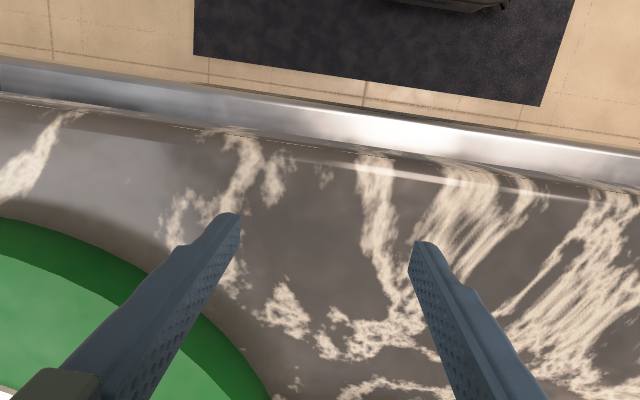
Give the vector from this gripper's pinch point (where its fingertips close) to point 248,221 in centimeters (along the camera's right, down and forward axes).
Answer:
(-6.3, -0.2, 13.0)

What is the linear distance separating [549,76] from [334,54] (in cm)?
66.0

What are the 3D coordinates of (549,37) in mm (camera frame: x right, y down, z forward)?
(679, -481, 1043)

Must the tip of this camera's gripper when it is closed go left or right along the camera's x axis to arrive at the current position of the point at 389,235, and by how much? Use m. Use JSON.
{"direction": "right", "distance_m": 0.056}

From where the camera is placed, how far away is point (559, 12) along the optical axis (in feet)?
3.351

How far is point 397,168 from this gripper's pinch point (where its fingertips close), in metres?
0.135

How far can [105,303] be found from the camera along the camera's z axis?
0.888 feet

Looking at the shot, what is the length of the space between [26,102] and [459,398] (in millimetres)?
360

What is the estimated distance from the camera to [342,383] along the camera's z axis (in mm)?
348

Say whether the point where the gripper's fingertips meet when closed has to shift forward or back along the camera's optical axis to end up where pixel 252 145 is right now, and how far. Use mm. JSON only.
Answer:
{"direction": "forward", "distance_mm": 113}

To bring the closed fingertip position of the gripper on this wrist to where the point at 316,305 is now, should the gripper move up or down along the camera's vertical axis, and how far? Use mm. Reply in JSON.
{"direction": "down", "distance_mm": 75}

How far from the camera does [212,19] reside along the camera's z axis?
1065 mm

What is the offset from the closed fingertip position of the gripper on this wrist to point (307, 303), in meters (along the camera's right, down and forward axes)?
(-0.014, 0.074, 0.153)

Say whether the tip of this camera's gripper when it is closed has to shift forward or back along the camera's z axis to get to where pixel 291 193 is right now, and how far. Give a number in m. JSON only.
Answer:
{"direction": "forward", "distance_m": 0.121}

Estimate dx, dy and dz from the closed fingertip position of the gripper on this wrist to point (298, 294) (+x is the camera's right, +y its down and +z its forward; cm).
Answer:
(-2.2, 6.5, 15.1)

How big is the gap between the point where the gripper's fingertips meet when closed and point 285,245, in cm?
14.1

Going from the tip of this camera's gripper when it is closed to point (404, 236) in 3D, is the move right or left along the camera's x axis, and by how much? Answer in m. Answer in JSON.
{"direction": "right", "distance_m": 0.068}

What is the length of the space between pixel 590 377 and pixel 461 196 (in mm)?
228

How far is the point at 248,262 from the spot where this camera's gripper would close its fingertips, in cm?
16.1

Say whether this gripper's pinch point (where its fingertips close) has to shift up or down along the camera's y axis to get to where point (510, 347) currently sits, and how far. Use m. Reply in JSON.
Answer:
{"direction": "down", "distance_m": 0.021}
